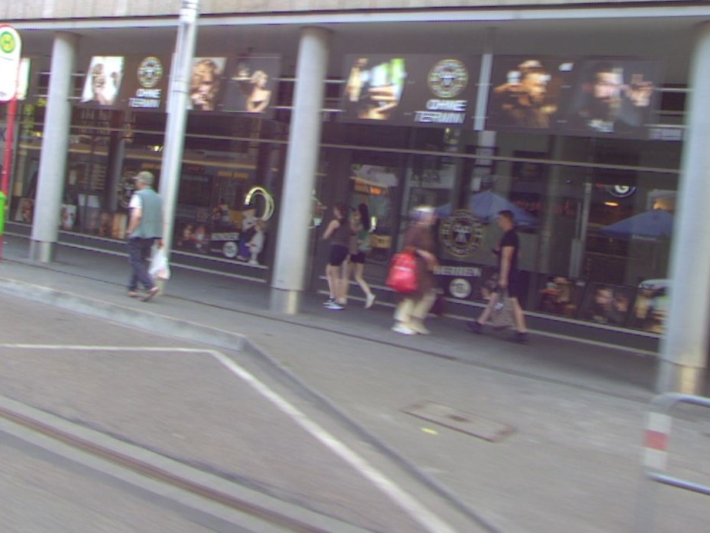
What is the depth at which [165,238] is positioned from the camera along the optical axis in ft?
32.8

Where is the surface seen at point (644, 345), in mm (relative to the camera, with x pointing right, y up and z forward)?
(4259, -1116, 11328)

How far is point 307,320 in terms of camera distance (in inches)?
408

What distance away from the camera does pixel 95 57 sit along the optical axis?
12497 mm

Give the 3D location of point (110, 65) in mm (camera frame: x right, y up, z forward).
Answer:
(-4036, 3191, 12343)

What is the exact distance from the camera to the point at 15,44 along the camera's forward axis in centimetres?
1199

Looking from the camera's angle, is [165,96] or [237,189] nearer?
[165,96]

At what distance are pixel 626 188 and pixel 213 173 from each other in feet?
40.0

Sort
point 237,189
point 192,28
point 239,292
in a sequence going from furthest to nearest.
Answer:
point 237,189 → point 239,292 → point 192,28

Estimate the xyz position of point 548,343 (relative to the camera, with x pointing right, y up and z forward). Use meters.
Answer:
(2.80, -1.07, 11.10)

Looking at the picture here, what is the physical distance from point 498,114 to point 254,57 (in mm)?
5280

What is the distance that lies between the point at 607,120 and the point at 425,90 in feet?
7.58

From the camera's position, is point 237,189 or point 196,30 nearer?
point 196,30

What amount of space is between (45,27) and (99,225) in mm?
5160

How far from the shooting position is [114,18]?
1178cm

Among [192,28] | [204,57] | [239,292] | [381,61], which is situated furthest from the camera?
[239,292]

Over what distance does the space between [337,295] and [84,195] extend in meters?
10.8

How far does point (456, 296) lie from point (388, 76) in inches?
168

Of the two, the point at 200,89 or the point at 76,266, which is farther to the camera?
the point at 76,266

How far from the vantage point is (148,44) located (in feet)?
42.1

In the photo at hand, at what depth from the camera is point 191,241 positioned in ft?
50.8

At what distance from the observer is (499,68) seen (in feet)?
29.9

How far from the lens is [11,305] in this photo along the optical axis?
9.22 meters
